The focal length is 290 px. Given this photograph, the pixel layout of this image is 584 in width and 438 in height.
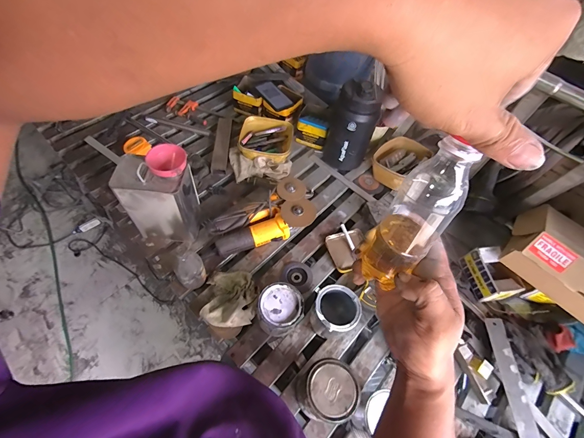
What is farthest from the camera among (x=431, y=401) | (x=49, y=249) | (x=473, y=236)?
(x=49, y=249)

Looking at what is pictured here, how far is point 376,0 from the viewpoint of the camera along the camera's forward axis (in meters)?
0.12

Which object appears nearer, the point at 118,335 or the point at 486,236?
the point at 486,236

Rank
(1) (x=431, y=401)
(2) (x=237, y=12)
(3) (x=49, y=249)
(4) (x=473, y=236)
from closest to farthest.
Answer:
(2) (x=237, y=12), (1) (x=431, y=401), (4) (x=473, y=236), (3) (x=49, y=249)

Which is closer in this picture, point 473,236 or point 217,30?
point 217,30

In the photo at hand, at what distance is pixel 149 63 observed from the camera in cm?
13.3

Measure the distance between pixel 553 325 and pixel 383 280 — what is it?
75.0 centimetres

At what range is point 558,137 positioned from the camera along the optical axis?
2.552 feet

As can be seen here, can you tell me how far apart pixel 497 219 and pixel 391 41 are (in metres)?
1.02

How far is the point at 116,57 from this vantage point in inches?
5.16

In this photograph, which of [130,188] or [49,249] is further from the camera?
[49,249]

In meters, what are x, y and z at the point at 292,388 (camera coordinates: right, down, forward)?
(-0.001, 0.378, 0.661)

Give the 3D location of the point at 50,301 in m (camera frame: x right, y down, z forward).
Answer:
(-1.262, 0.431, 1.489)

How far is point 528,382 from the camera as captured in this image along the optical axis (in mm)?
706

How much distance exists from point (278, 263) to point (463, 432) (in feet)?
1.81

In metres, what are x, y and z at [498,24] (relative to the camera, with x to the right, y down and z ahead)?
(0.092, -0.087, 0.134)

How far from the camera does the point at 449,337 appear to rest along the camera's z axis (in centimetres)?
26.4

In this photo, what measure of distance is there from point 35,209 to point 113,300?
824mm

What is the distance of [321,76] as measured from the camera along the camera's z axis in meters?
1.16

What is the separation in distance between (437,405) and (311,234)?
0.61 meters

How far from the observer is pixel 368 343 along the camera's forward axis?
0.73m

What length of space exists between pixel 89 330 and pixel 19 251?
2.173ft

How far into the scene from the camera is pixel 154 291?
157.8cm
